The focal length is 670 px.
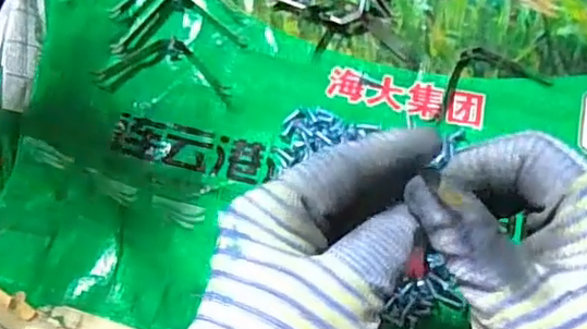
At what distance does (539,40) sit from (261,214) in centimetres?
25.0

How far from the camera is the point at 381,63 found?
403mm

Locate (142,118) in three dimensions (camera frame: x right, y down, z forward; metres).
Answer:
(-0.087, -0.027, 0.384)

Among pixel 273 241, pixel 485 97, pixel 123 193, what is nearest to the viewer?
pixel 273 241

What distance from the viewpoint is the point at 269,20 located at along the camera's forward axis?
1.355ft

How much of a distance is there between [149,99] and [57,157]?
0.07 m

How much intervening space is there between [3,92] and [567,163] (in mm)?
279

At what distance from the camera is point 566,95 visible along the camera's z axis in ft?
1.30

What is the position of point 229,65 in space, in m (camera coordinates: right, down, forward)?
(-0.038, -0.059, 0.398)

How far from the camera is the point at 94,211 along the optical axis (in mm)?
334

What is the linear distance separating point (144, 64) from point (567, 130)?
9.93 inches

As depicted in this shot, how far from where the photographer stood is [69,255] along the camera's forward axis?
0.32 metres

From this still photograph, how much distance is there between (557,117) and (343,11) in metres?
0.14

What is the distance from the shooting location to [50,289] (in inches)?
12.41

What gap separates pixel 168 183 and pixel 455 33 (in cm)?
19.8

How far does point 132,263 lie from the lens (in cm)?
32.9

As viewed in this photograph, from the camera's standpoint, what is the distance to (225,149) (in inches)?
15.05

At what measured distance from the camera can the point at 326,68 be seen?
1.319 ft

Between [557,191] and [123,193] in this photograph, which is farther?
[123,193]

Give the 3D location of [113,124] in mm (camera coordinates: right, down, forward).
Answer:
(-101, -22, 374)

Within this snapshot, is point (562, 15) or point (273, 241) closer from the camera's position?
point (273, 241)

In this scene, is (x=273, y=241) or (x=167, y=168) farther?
(x=167, y=168)

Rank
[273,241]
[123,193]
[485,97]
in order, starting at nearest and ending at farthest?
[273,241] → [123,193] → [485,97]
